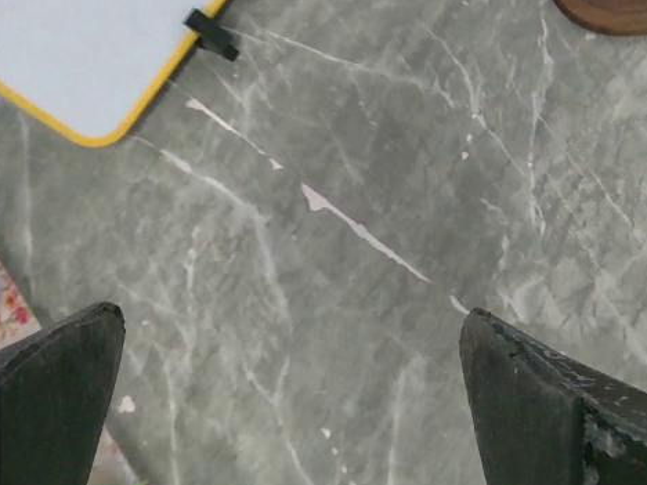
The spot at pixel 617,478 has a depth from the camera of 7 centimetres.
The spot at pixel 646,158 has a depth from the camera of 31 centimetres.
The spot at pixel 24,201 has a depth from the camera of 45 centimetres.
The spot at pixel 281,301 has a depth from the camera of 36 centimetres.
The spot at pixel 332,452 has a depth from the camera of 33 centimetres.
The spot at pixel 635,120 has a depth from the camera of 31 centimetres.
